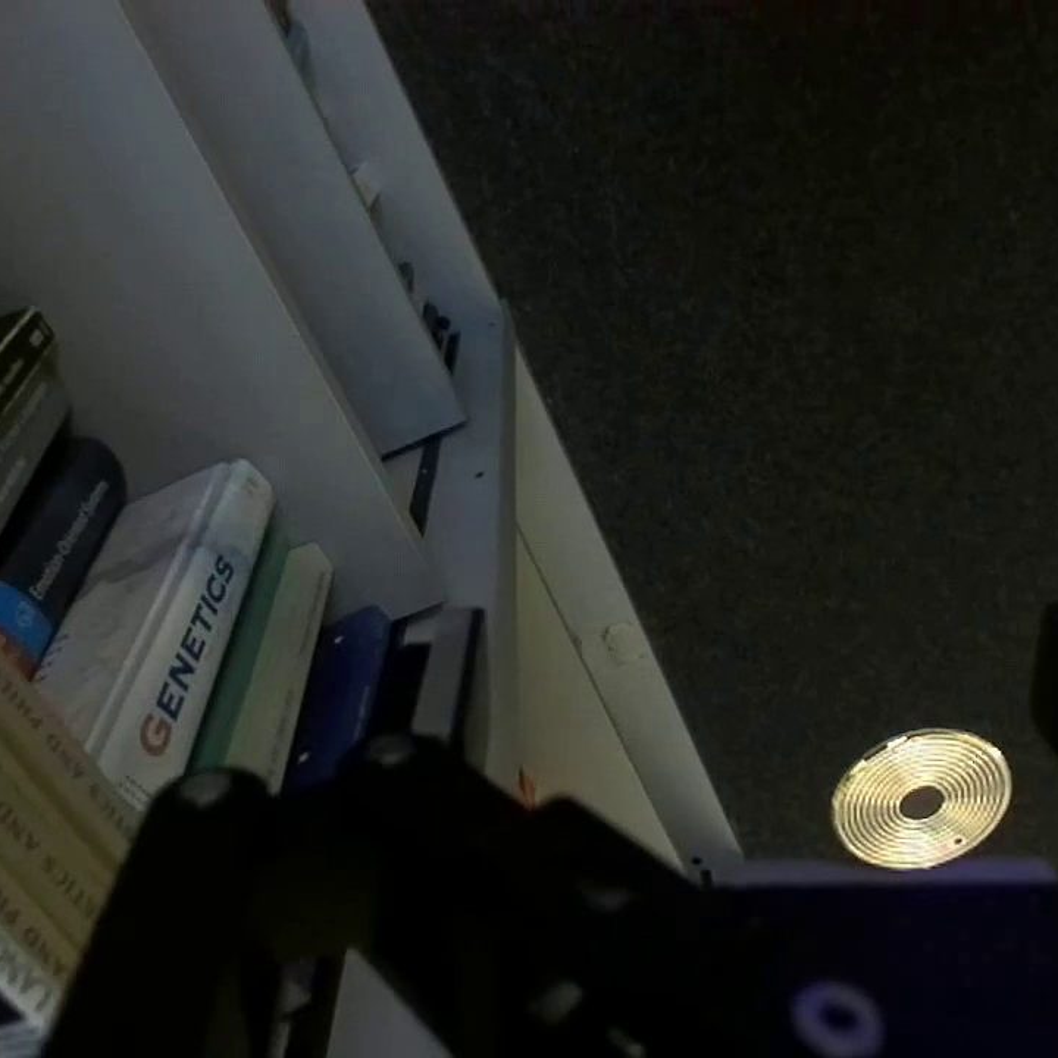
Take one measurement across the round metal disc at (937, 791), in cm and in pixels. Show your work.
True size ≈ 31.3 cm
Edges: (838, 831), (1006, 764)
Size in the image = √((1006 − 838)² + (831 − 764)²) = 181 px
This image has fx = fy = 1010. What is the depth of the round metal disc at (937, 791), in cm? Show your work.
Distance = focal length × true size ÷ size in the image = 1010 × 31.3 ÷ 181 = 174.7 cm
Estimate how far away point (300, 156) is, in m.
0.822
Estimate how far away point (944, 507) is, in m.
1.526
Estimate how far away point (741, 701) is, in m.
1.667
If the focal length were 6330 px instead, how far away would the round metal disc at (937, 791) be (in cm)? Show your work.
Distance = focal length × true size ÷ size in the image = 6330 × 31.3 ÷ 181 = 1094.6 cm
